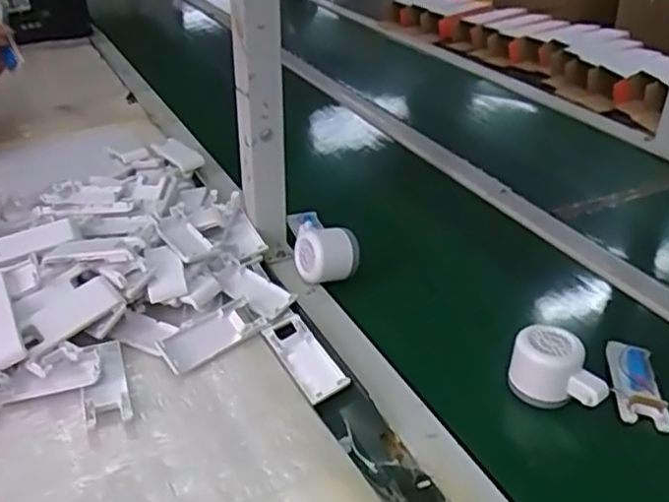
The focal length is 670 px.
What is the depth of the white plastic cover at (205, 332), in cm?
63.8
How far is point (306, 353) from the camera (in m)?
0.61
